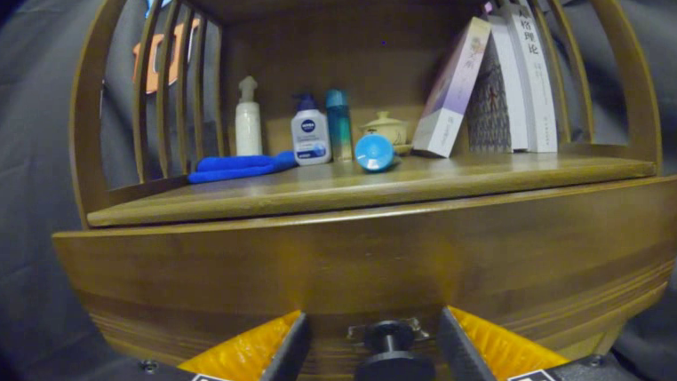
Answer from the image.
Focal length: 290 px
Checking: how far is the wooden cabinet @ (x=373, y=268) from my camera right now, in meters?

The camera is 0.135 meters from the wooden cabinet @ (x=373, y=268).

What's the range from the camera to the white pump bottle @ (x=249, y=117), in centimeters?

It's about 47.4 centimeters away.

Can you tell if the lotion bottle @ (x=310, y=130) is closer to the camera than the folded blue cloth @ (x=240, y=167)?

no

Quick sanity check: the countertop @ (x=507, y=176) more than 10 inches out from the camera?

no

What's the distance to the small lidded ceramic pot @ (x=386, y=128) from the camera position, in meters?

That's 0.418 meters.

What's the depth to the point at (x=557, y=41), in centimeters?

24.7 centimeters, roughly.

